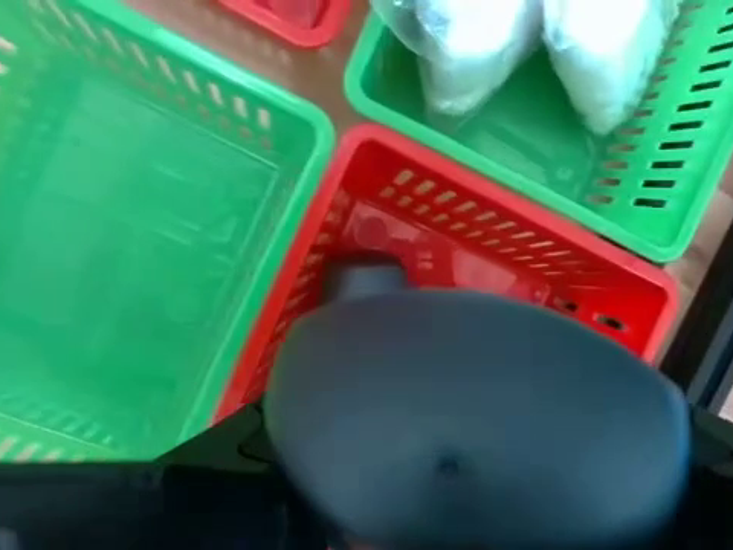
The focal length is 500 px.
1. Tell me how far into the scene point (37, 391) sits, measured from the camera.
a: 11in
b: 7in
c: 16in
b
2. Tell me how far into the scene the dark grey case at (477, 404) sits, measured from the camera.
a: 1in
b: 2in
b
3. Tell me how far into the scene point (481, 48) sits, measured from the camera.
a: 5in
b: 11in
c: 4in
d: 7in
a
